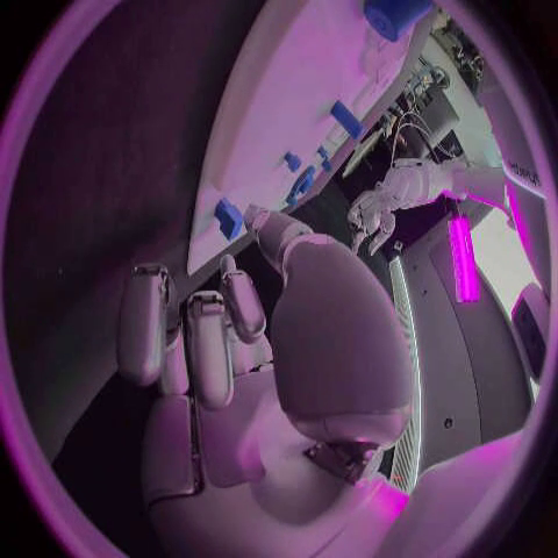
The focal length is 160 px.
Between the peg near column 229, row 216 and the spot at pixel column 207, row 165, the one more in the foreground is the spot at pixel column 207, row 165.
Taking depth into account, the spot at pixel column 143, row 210 and the peg near column 229, row 216 are 0.06 m apart.
Of the two, the spot at pixel column 171, row 192 and the spot at pixel column 385, row 200, the farther is the spot at pixel column 385, row 200.
Seen from the camera, the spot at pixel column 143, row 210 lies at a depth of 0.07 m.
Looking at the spot at pixel column 409, row 333 and the spot at pixel column 249, row 198, the one further back is the spot at pixel column 409, row 333.
The estimated depth of the spot at pixel column 387, row 186 from the camera is 0.33 m.
